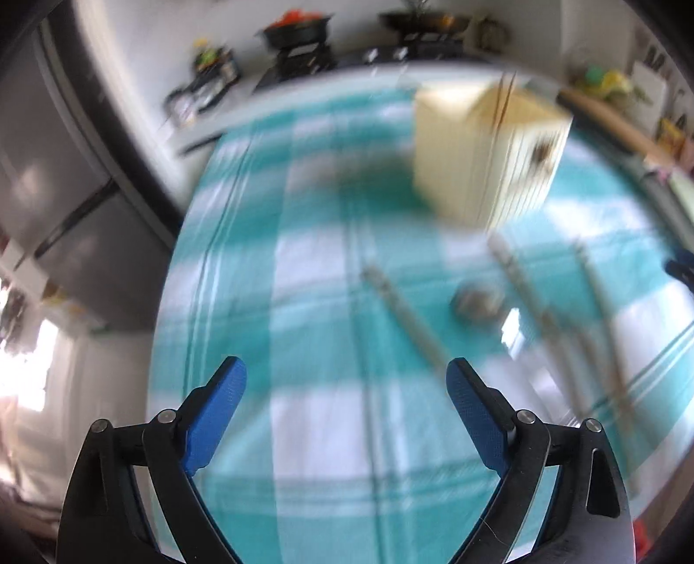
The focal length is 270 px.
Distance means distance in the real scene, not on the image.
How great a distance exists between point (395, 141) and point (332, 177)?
134 mm

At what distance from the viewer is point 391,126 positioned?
1.414 feet

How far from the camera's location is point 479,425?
0.075 m

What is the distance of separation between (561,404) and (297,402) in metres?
0.232

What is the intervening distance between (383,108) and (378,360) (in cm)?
50.7

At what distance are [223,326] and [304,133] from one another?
1.301ft

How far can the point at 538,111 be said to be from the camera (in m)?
0.214

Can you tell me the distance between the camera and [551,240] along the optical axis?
0.252 meters

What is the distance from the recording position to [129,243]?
2.240ft

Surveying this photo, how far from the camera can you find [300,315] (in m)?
0.252

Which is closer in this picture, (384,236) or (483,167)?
(483,167)

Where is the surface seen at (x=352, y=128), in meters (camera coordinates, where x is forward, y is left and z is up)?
(0.443, -0.011, 0.284)

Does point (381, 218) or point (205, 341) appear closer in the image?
point (205, 341)

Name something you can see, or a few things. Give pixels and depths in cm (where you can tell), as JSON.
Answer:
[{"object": "dark stove", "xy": [372, 57], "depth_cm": 55.5}, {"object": "steel refrigerator", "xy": [63, 181]}, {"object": "teal-and-white checked cloth", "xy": [320, 268], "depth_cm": 27.7}, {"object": "black pan", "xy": [297, 29]}]

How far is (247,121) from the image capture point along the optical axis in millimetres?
545

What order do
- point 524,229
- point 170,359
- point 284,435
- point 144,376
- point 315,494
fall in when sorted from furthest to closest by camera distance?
1. point 144,376
2. point 524,229
3. point 170,359
4. point 284,435
5. point 315,494

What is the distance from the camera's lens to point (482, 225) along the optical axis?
251mm

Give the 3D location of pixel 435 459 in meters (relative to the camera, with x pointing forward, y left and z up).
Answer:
(0.164, -0.067, -0.134)
